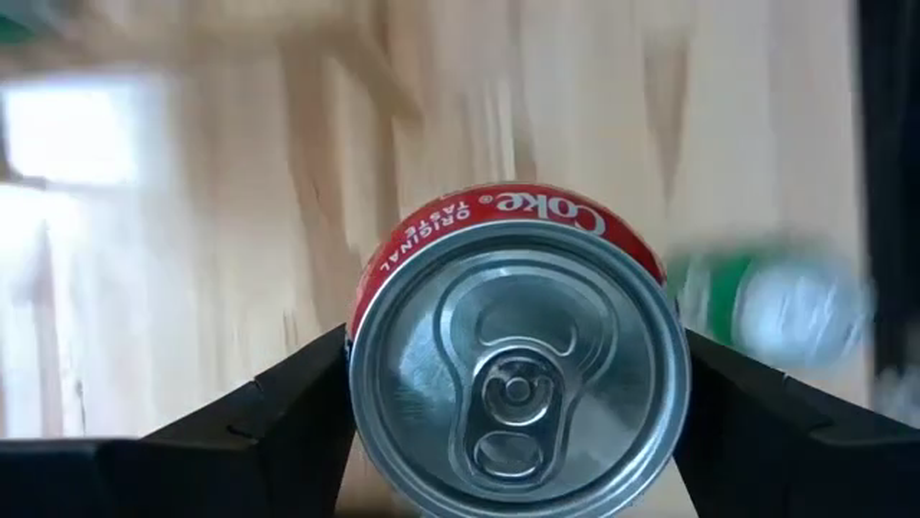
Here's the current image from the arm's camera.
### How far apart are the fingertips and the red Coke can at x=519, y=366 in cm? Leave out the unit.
3.8

